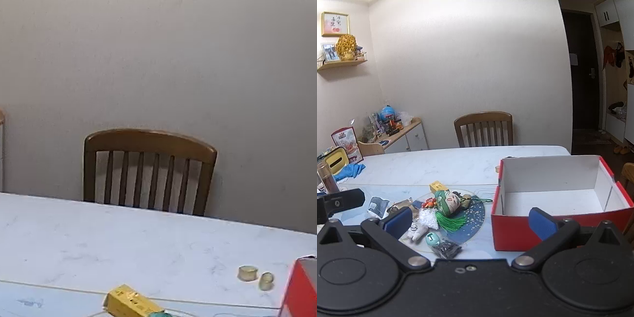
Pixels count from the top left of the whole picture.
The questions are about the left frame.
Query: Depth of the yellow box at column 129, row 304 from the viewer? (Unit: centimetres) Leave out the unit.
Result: 48.0
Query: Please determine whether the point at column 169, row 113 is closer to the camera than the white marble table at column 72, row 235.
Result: no
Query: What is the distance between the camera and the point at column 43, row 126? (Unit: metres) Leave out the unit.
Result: 1.464
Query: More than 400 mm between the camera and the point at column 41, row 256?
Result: yes
